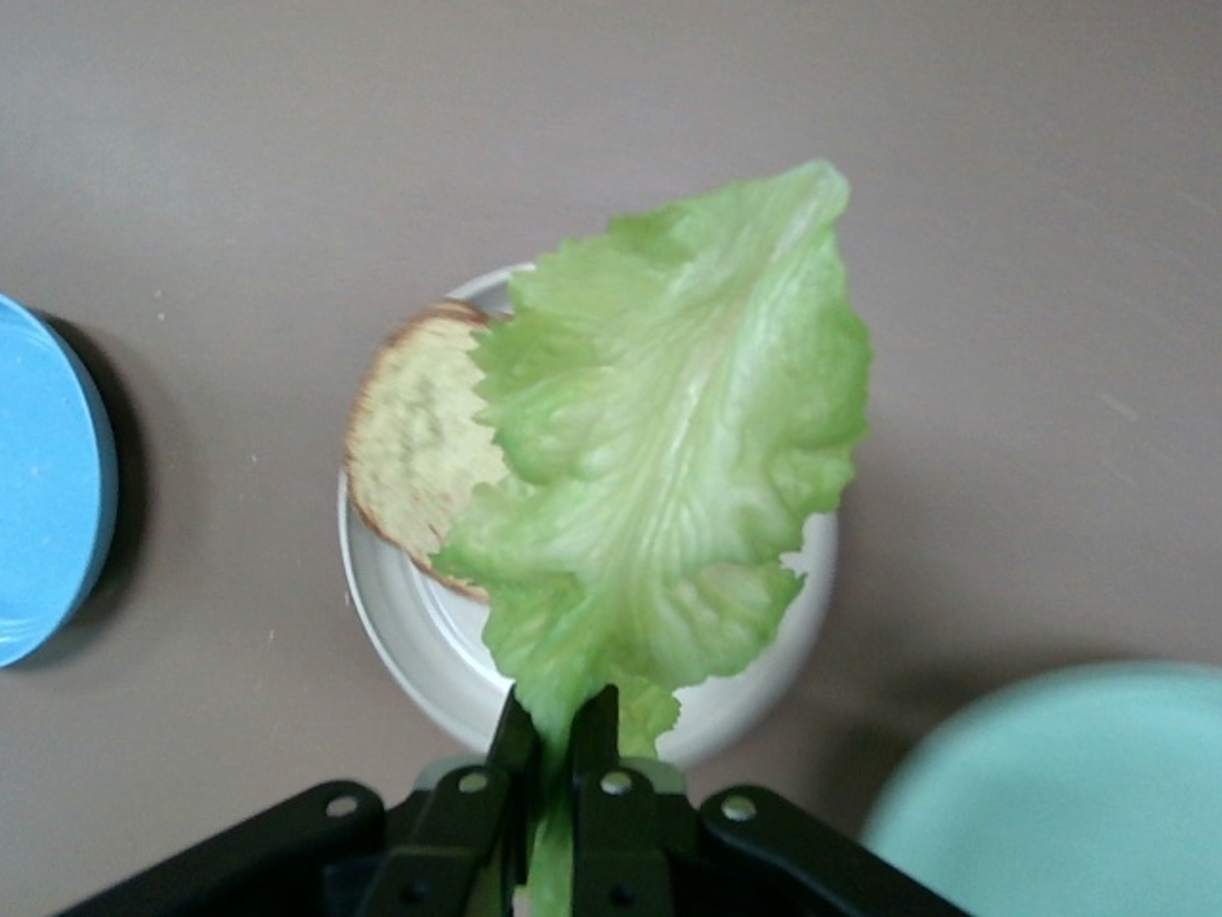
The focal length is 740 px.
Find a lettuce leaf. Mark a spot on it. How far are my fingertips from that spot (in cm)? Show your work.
Where the fingertips would meet: at (566, 730), depth: about 16.4 cm
Lettuce leaf: at (659, 461), depth: about 13.2 cm
Ahead = object depth - fingertip depth = 13.2 - 16.4 = -3.2 cm
Right of the fingertips: about 1.9 cm
Down from the fingertips: about -6.0 cm
Straight-line distance = sqrt(ahead^2 + right^2 + down^2) = sqrt((-3.2)^2 + 1.9^2 + (-6.0)^2) = 7.1 cm
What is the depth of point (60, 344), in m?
0.360
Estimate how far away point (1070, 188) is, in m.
0.259
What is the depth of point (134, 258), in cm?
37.6
